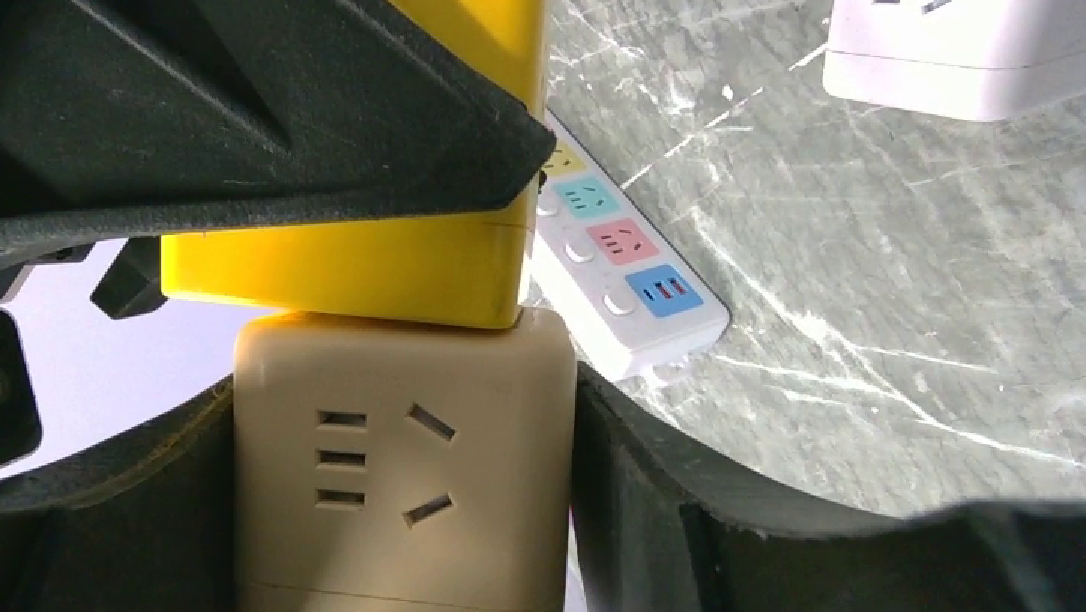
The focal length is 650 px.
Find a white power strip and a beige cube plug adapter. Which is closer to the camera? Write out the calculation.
White power strip: pixel (642, 310), depth ≈ 35.3 cm
Beige cube plug adapter: pixel (407, 418), depth ≈ 10.2 cm
Comparison: 10.2 < 35.3
Answer: beige cube plug adapter
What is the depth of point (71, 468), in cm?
8.4
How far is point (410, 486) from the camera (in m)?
0.103
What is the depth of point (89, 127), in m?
0.092
